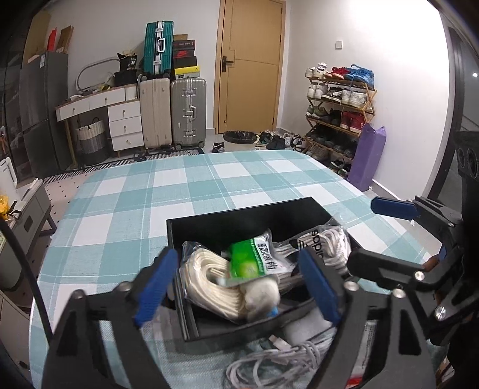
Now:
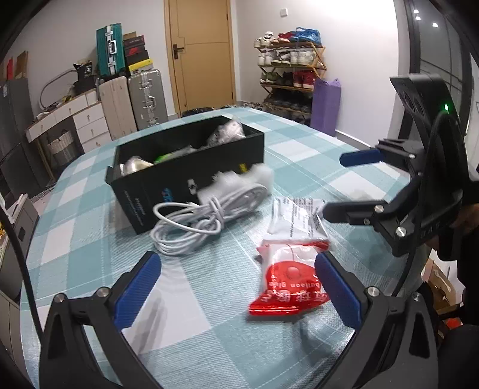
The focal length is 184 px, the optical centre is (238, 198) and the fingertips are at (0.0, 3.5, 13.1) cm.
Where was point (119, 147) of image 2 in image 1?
[174, 221]
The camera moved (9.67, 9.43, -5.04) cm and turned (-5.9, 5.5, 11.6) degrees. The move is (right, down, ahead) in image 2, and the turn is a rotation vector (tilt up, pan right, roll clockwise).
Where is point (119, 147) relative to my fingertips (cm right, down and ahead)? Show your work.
Same point in image 1: (174, 221)
Lens distortion: too large to triangulate
Estimated depth ≈ 21.5 cm
Right of the camera ≈ -17.0 cm
Down from the camera ≈ -7.4 cm
From the fingertips = (right, down, depth) − fingertips = (-17.0, -7.4, 21.5) − (0.0, 3.5, 13.1) = (-17.0, -10.9, 8.4) cm
Between the fingers? no
